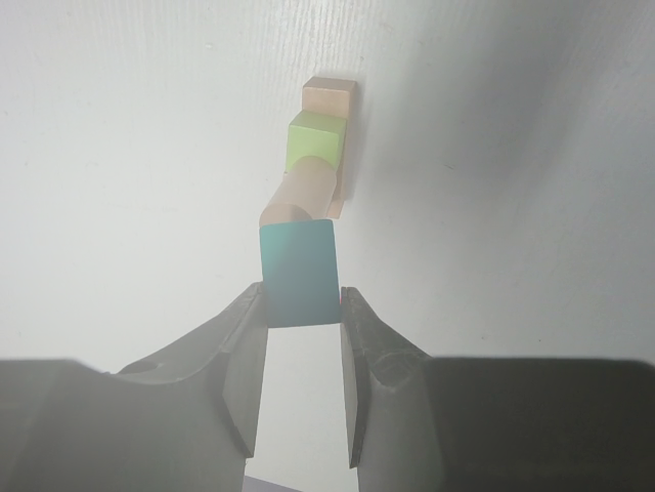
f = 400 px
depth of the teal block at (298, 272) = 142 mm
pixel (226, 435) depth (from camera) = 84 mm
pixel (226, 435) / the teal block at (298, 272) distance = 67 mm
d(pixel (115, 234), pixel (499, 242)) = 286 mm
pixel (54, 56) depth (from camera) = 245 mm
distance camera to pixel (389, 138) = 234 mm
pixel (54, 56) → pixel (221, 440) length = 269 mm
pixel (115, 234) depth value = 319 mm
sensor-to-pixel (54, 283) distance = 369 mm
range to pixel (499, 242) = 257 mm
